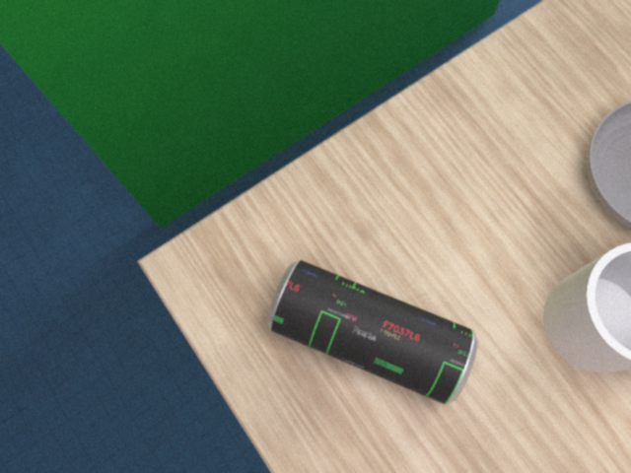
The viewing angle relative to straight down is 16°.
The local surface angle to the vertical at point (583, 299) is 1°.
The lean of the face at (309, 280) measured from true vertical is 64°.
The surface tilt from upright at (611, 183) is 90°.
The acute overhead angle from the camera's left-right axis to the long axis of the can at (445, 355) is 23°.
